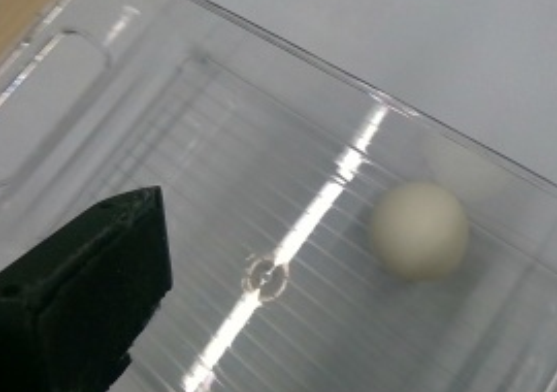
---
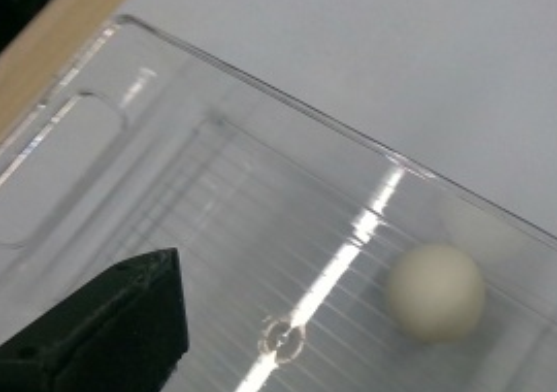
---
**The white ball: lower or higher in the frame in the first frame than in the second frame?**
higher

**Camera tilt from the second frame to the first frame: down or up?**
down

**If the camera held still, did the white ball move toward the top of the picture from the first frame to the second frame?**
no

